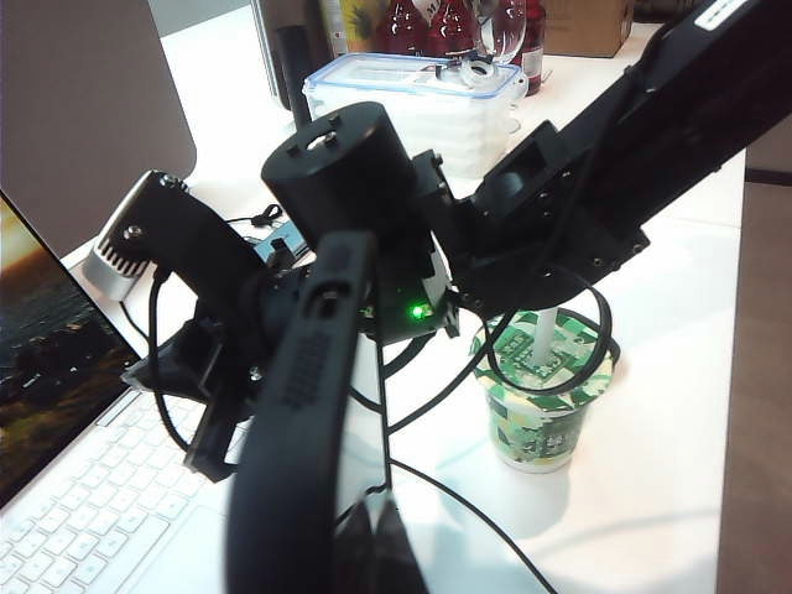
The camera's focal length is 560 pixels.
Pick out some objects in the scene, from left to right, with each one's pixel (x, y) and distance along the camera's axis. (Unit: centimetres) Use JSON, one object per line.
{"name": "silver laptop", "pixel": [89, 99], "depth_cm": 63.3}
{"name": "silver laptop", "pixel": [95, 495], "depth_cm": 41.8}
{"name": "red glass bottle", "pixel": [402, 30], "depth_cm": 91.6}
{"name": "red glass bottle", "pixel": [449, 32], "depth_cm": 87.4}
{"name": "clear plastic container", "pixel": [460, 113], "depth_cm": 71.0}
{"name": "clear wine glass", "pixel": [499, 25], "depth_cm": 91.6}
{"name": "green paper cup", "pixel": [530, 433], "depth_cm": 37.2}
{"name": "red glass bottle", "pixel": [530, 57], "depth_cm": 95.2}
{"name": "cardboard box", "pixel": [574, 27], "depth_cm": 111.0}

